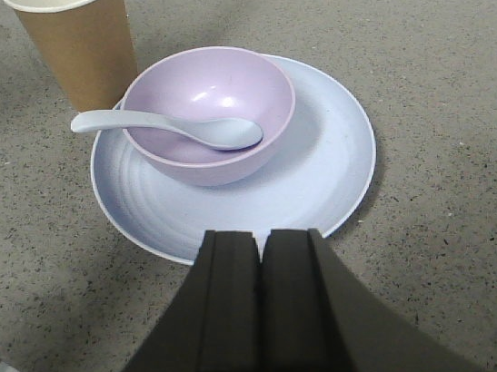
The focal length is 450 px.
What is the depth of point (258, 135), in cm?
38.1
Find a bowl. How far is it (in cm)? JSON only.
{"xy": [219, 81], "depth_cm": 40.1}
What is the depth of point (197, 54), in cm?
39.2
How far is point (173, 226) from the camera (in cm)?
33.1
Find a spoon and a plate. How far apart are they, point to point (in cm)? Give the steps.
Spoon: pixel (231, 132), depth: about 38.5 cm
Plate: pixel (312, 185), depth: about 35.5 cm
Offset across the image: about 7.8 cm
Depth offset = 38.5 - 35.5 = 3.0 cm
Distance = sqrt(offset across the image^2 + depth offset^2) = sqrt(7.8^2 + 3.0^2) = 8.4 cm
